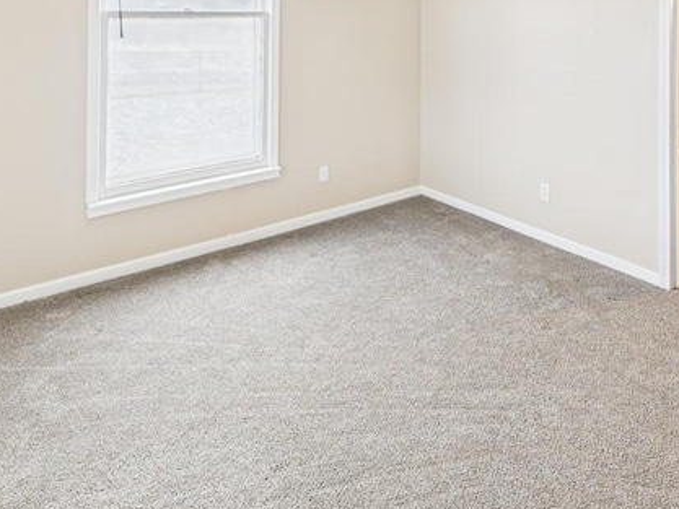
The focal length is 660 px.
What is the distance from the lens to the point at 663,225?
149 inches

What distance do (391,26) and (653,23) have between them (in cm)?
216

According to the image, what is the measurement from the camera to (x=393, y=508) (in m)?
2.15

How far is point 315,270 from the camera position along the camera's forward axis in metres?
4.24

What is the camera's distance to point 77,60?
12.3 feet

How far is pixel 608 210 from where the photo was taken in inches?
164

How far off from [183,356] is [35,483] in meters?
0.96

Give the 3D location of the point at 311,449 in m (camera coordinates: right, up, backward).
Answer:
(-0.10, -0.72, -2.48)

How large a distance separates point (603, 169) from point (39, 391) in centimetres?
341

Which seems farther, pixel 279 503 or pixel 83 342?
pixel 83 342

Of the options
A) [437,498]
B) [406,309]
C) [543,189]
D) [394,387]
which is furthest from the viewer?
[543,189]

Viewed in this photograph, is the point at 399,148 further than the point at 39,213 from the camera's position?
Yes

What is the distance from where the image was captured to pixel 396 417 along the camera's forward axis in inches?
105

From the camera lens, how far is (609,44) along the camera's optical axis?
3.93 metres

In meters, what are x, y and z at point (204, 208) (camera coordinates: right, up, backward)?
(-0.91, 0.31, -4.52)

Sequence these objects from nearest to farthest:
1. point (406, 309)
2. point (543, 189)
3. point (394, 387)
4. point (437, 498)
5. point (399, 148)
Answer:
point (437, 498) → point (394, 387) → point (406, 309) → point (543, 189) → point (399, 148)

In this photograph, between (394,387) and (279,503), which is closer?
(279,503)

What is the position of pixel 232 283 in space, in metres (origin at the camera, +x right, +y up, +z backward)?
(-0.65, -0.17, -4.06)

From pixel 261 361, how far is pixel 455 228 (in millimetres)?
2345

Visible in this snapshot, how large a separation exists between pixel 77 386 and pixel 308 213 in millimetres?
2487

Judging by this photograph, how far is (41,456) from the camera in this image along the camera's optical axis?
2480 mm

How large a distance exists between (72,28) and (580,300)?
3.22m

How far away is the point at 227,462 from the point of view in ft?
7.95
